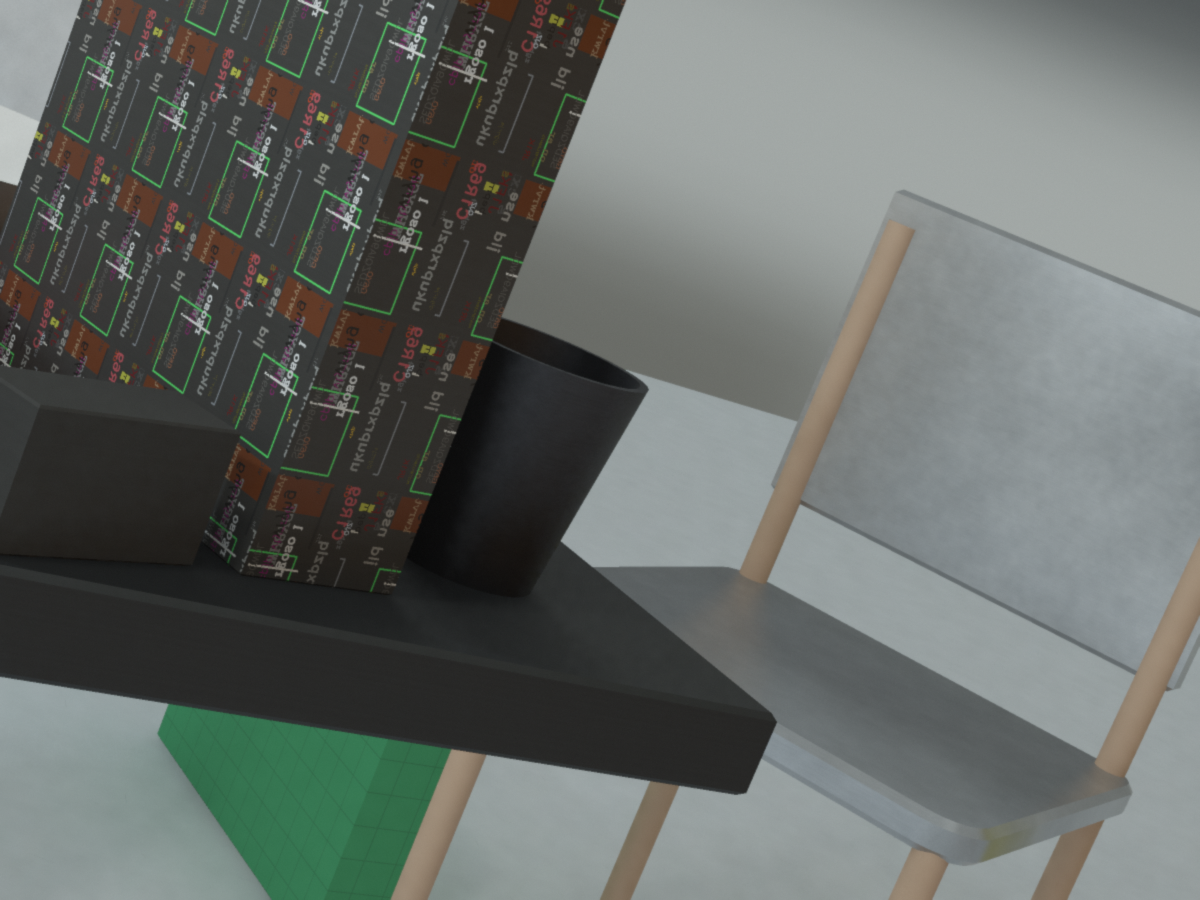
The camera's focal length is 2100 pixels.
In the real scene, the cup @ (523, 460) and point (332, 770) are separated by 136cm, point to point.
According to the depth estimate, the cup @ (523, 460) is 67cm from the camera.
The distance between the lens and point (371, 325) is 59cm.
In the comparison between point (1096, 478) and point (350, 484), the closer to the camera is point (350, 484).
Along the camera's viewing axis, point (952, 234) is 191cm out.
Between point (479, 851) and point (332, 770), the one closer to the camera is point (332, 770).
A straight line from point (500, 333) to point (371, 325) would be 13cm long.
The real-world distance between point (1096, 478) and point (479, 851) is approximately 87cm.
